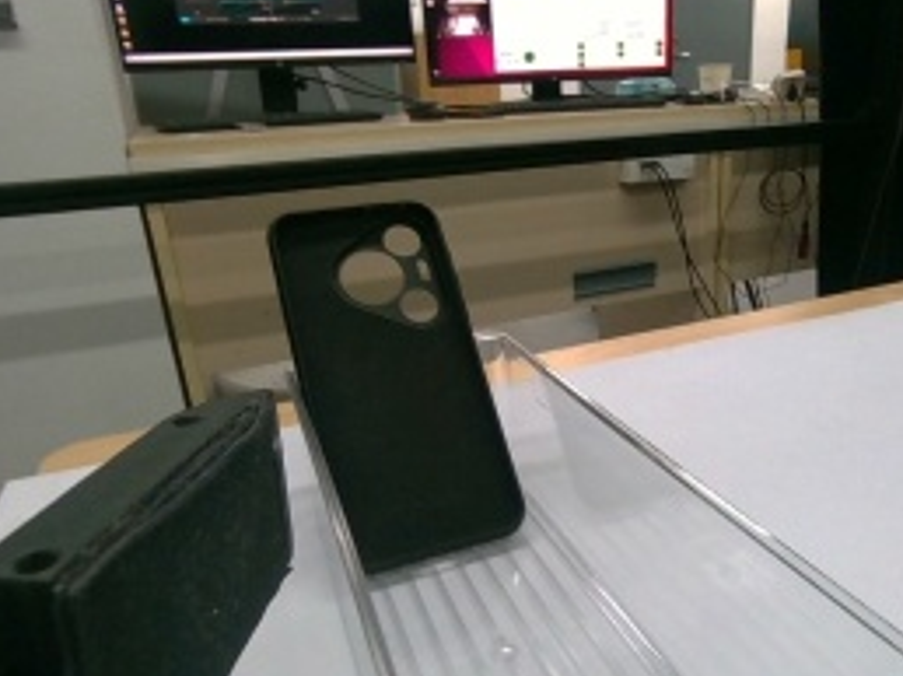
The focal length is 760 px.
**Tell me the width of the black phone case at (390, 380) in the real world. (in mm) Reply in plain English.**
The real width of the black phone case at (390, 380) is roughly 77 millimeters.

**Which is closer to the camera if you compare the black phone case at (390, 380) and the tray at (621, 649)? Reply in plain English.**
Of the black phone case at (390, 380) and the tray at (621, 649), the camera is closer to the tray.

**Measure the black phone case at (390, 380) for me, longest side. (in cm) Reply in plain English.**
A ruler laid along the black phone case at (390, 380) would read about 16.3 centimeters.

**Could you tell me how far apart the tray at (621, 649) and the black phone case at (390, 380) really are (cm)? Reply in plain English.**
The straight-line distance between the tray at (621, 649) and the black phone case at (390, 380) is 15.1 centimeters.

